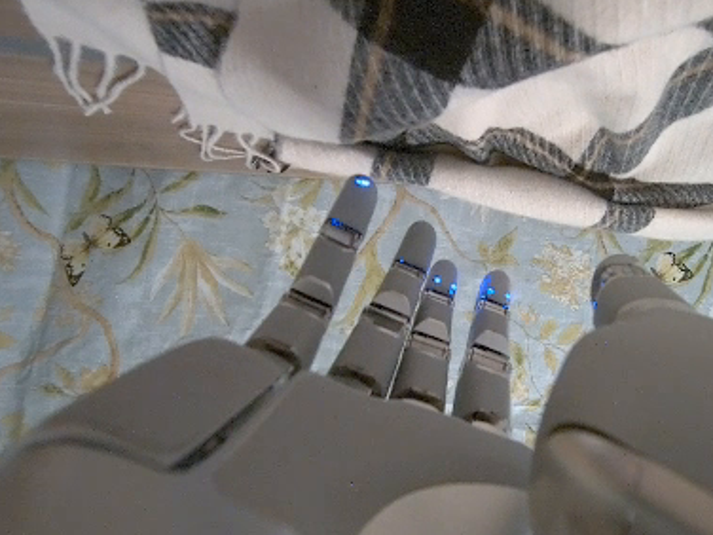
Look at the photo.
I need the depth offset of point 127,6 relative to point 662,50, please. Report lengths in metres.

0.046m

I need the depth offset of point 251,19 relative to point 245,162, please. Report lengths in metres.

-0.264m

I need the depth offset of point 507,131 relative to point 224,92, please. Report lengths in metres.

0.035m

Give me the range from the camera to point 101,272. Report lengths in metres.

0.562m

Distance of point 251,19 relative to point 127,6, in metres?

0.050m

